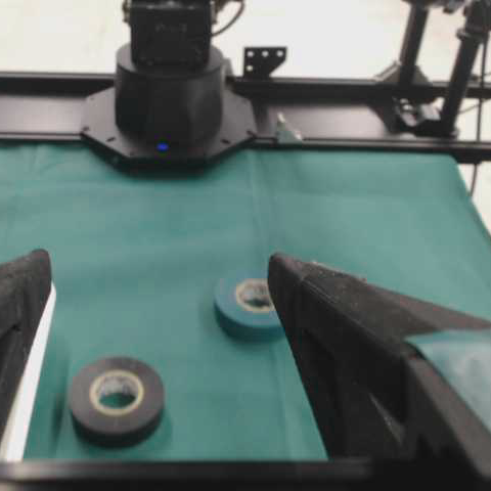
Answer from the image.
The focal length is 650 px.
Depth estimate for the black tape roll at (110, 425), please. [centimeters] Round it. 44 cm
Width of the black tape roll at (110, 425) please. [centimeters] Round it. 7 cm
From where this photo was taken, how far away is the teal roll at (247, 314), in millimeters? 528 mm
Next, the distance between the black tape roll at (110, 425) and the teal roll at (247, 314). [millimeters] 151 mm
